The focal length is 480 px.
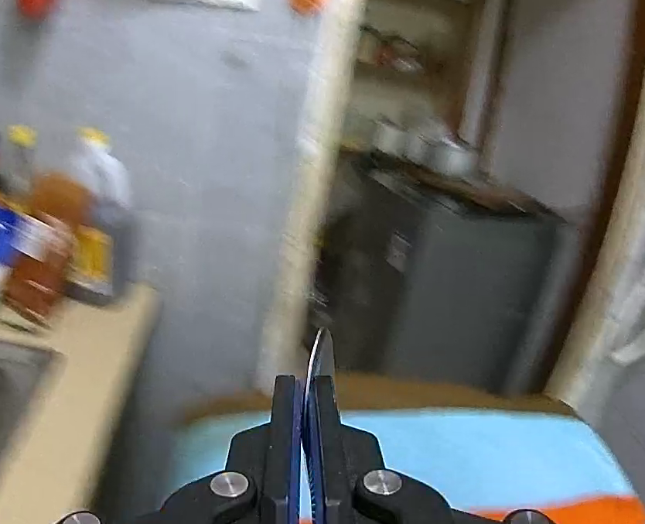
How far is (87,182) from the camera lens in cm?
61.0

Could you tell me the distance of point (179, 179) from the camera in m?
0.709

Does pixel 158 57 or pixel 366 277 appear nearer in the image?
pixel 158 57

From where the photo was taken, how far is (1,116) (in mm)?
613

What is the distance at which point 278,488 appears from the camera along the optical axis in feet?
0.250

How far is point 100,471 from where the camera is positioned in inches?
15.47

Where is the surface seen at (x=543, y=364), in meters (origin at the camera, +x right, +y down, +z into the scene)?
(0.575, 0.262, 1.125)

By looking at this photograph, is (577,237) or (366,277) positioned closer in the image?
(577,237)

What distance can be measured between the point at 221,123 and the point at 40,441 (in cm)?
50.7

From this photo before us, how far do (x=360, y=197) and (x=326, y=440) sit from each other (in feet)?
5.187

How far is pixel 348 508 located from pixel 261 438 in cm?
3.1

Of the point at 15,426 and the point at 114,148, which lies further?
the point at 114,148

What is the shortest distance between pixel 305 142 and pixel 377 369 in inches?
34.07

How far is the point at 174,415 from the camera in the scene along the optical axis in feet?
2.830

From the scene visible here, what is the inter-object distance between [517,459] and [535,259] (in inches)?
37.29

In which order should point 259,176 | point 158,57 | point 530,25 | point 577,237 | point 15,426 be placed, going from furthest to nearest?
point 530,25 > point 577,237 > point 259,176 > point 158,57 > point 15,426

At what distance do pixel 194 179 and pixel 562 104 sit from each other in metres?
1.251

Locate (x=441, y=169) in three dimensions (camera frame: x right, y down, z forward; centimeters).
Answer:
(39.0, -30.1, 151.2)

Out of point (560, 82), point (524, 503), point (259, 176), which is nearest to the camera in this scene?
point (524, 503)

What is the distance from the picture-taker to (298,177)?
744 millimetres

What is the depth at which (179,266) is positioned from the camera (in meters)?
0.759

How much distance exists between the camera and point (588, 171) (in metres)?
1.238

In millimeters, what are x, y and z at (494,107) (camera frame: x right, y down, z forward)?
(725, -643, 1834)
